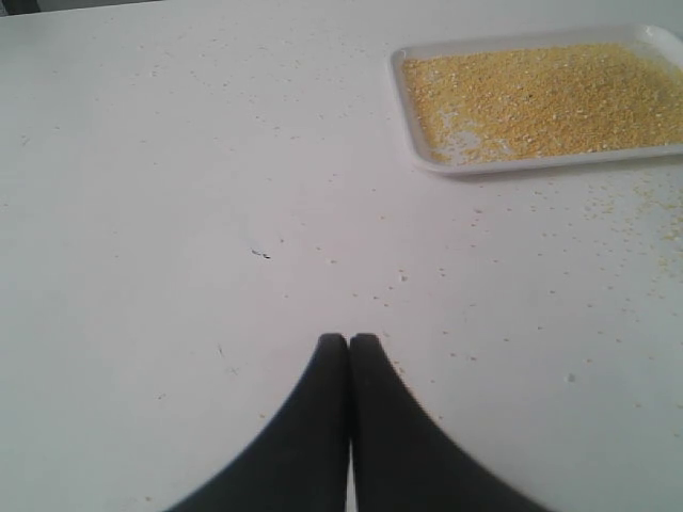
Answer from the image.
[request] Give the 3D distance separating the tray at <408, 101> and pixel <449, 130>.
[reply] 0.051 meters
[request] For this photo, is pixel <112, 257> or pixel <337, 33> closer to the camera?
[reply] pixel <112, 257>
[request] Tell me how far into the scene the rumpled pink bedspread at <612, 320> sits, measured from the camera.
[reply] No rumpled pink bedspread in view, so I can't say.
[request] How much is the distance from pixel <570, 347> to pixel <257, 175>?
[reply] 0.235 meters
